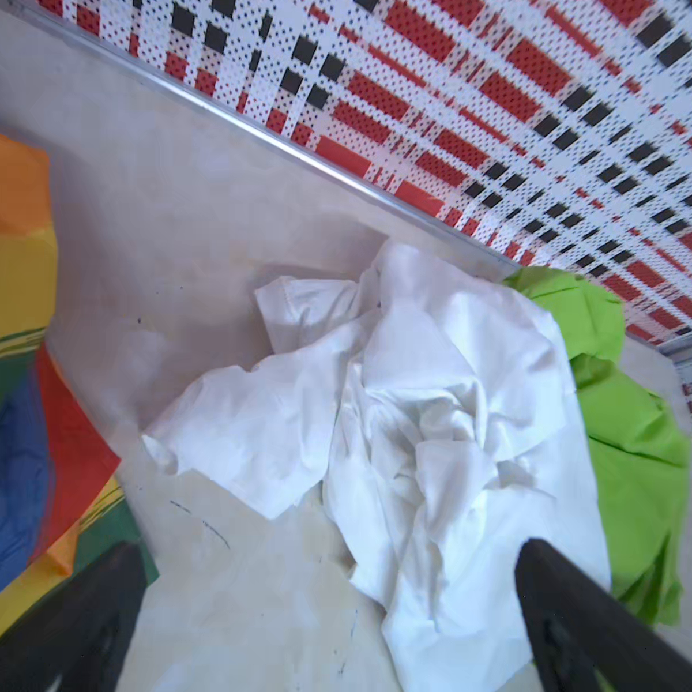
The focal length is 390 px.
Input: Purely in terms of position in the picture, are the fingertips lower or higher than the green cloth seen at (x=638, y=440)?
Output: lower
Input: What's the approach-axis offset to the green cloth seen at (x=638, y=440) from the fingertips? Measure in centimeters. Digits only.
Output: 17.5
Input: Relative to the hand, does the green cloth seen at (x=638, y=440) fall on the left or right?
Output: right
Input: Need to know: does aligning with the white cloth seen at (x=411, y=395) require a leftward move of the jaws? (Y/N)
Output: N
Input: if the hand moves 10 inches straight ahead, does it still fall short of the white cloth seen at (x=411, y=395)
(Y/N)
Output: N
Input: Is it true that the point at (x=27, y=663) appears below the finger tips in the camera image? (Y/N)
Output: Y
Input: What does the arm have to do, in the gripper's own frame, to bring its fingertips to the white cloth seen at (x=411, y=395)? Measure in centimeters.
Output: right by 6.2, then down by 6.4, then forward by 16.5
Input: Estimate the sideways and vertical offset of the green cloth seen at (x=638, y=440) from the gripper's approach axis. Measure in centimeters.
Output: right by 24.7, then down by 11.2
